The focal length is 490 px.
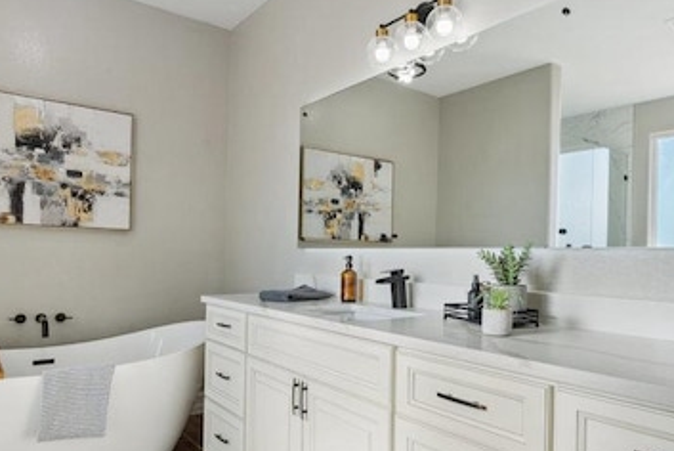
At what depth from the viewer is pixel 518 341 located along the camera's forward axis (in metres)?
1.31

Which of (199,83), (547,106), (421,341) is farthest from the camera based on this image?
(199,83)

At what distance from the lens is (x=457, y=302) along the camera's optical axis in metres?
1.89

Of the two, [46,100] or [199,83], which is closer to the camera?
[46,100]

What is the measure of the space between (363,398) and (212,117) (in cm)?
270

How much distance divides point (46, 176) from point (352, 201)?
73.9 inches

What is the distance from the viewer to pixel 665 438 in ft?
2.82

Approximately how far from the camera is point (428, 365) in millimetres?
1312

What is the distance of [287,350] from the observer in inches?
74.5

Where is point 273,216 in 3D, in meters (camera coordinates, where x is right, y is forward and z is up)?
(-0.39, 3.08, 0.04)

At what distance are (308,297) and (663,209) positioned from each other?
1.53 meters

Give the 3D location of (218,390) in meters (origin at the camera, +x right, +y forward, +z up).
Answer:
(-0.57, 2.36, -0.81)

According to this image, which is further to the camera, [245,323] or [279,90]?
[279,90]

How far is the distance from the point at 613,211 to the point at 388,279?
94 cm

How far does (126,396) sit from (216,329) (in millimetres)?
506

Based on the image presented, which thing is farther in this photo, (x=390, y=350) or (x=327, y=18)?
(x=327, y=18)

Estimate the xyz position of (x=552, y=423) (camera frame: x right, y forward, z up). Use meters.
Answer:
(0.47, 1.02, -0.43)

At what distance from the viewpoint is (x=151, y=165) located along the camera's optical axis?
3.37 meters

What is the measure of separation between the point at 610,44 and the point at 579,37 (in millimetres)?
106

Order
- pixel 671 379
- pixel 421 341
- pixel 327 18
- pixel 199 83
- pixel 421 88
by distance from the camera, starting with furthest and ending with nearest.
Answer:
1. pixel 199 83
2. pixel 327 18
3. pixel 421 88
4. pixel 421 341
5. pixel 671 379

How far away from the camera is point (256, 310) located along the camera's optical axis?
208 cm

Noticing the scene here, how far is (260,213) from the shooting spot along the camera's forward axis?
3.22 m

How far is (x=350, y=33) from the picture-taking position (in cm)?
257
